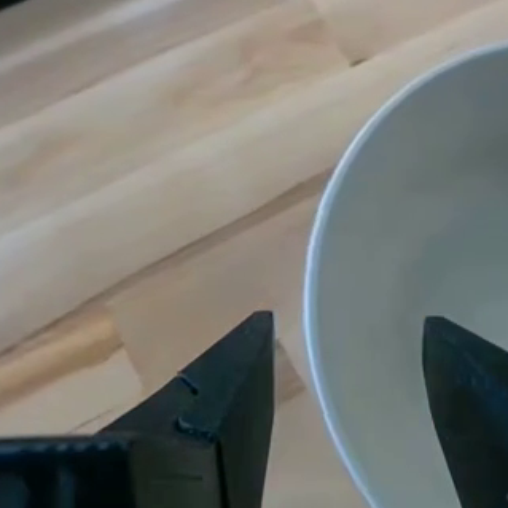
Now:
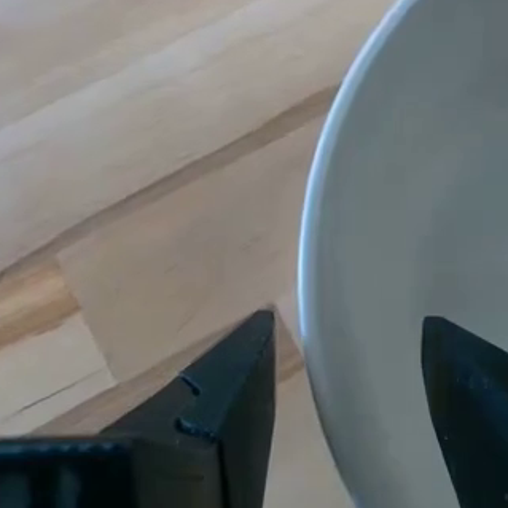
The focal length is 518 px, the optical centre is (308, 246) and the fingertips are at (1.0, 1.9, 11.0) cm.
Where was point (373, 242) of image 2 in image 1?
[357, 287]
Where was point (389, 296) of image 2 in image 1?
[370, 329]
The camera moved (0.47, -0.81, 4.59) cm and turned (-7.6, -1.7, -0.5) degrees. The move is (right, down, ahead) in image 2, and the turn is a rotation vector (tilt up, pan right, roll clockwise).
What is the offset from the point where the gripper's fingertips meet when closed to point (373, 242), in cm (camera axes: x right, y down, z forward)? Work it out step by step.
In image 1: (357, 287)
Lens distortion: small
With the camera's turn undone = (357, 287) rotated by (7.6, 1.7, 0.5) degrees = (372, 219)
Disparity in y = 219 - 242 = -23 px
Pixels from centre = 219 - 246 = -27 px
Depth = (focal length * move down - pixels from centre * move ahead) / disparity = (518 * (-0.81) - (-27) * 4.59) / (-23) = (-419.58 - (-123.93)) / (-23) = -295.65 / (-23) = 12.9 cm
Right of the camera = (x - centre x) * depth / focal length = (373 - 308) * 12.9 / 518 = 1.6 cm
Down from the camera = (y - centre y) * depth / focal length = (242 - 246) * 12.9 / 518 = -0.1 cm
From the fingertips = (right, down, depth) - fingertips = (1.6, -0.1, 12.9) - (1.0, 1.9, 11.0) = (0.6, -2.0, 1.9) cm
Would closing now pinch that exact spot? no
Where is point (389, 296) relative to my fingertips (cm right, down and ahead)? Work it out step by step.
In image 1: (370, 329)
Lens distortion: small
With the camera's turn undone = (370, 329) rotated by (7.6, 1.7, 0.5) degrees = (384, 260)
Disparity in y = 260 - 296 = -36 px
Pixels from centre = 260 - 246 = 14 px
Depth = (focal length * move down - pixels from centre * move ahead) / disparity = (518 * (-0.81) - 14 * 4.59) / (-36) = (-419.58 - 64.26) / (-36) = -483.84 / (-36) = 13.4 cm
Right of the camera = (x - centre x) * depth / focal length = (389 - 308) * 13.4 / 518 = 2.1 cm
Down from the camera = (y - centre y) * depth / focal length = (296 - 246) * 13.4 / 518 = 1.3 cm
From the fingertips = (right, down, depth) - fingertips = (2.1, 1.3, 13.4) - (1.0, 1.9, 11.0) = (1.1, -0.6, 2.4) cm
Would closing now pinch that exact spot? no
